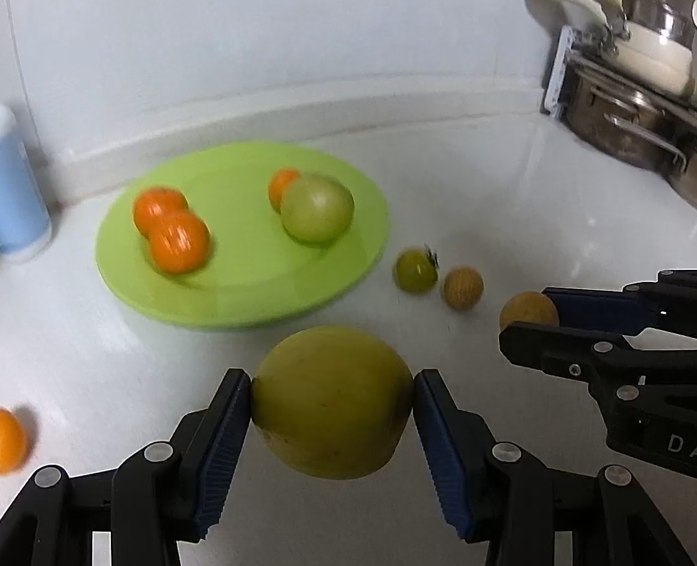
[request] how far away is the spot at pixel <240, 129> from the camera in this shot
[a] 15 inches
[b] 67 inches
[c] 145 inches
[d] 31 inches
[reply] a
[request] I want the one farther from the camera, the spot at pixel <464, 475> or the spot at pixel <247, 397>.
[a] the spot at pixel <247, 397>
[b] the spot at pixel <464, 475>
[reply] a
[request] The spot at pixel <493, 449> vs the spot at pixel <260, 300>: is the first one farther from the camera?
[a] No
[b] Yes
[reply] a
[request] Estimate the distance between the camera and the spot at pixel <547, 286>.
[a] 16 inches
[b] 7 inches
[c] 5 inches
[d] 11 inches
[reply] d
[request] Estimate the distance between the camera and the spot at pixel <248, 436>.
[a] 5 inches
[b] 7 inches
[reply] b
